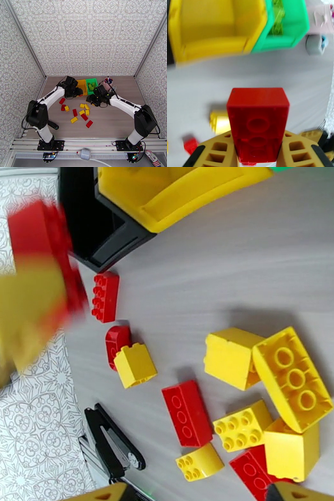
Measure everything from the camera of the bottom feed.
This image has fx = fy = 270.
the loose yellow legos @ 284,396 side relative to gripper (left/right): right
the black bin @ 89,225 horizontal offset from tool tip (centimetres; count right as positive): -14.2
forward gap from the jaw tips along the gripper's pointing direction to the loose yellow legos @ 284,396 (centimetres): 8.8
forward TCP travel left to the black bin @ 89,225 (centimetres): 26.0
